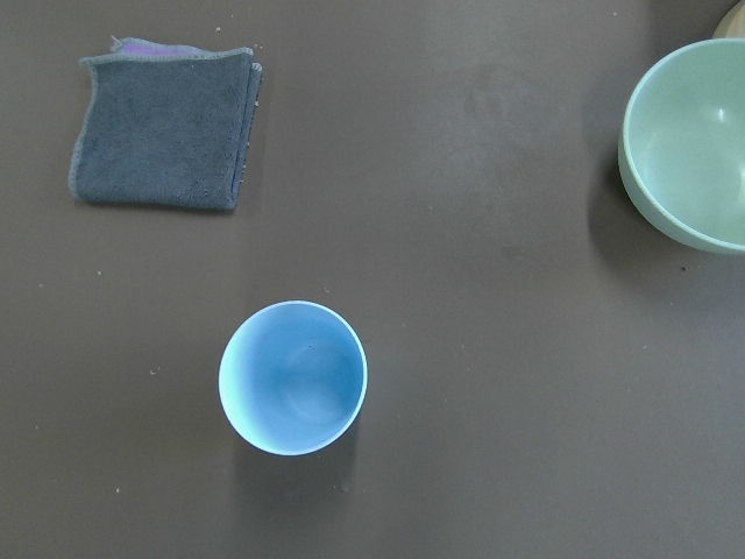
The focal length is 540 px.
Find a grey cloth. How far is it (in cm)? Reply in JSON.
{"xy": [167, 125], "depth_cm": 39.5}
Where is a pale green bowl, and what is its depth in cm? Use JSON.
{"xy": [681, 146], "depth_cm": 35.6}
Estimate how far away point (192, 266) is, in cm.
37.9
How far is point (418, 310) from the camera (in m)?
0.358
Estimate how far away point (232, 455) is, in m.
0.348
